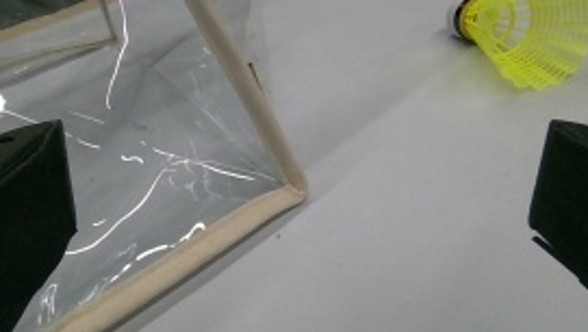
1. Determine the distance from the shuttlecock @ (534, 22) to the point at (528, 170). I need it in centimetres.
10.3 centimeters
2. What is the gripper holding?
Nothing
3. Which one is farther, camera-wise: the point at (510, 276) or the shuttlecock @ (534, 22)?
the shuttlecock @ (534, 22)
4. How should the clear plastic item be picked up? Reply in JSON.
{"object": "clear plastic item with beige edging", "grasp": "pinch the beige edging", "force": "gentle", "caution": "the clear plastic is thin and may crease"}
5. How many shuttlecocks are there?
There is one shuttlecock.
